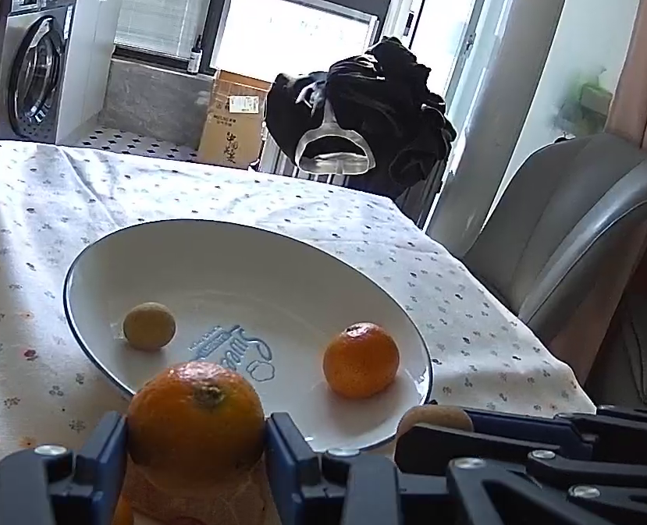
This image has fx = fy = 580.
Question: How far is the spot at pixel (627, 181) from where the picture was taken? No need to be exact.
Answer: The scene depth at the spot at pixel (627, 181) is 1.1 m.

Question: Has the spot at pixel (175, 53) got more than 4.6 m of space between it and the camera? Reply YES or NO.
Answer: NO

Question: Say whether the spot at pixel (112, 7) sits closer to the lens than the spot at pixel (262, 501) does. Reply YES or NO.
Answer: NO

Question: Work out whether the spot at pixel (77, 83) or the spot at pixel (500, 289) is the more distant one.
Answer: Ranking the spot at pixel (77, 83) and the spot at pixel (500, 289) by depth, the farther comes out as the spot at pixel (77, 83).

